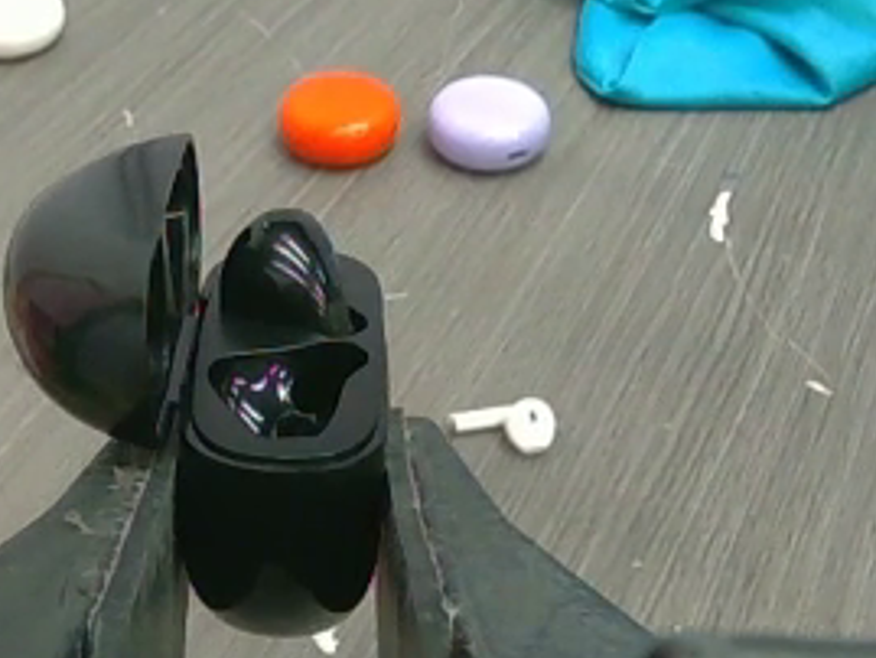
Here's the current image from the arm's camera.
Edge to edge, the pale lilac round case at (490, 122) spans 46 millimeters.
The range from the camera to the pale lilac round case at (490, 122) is 502 millimeters.
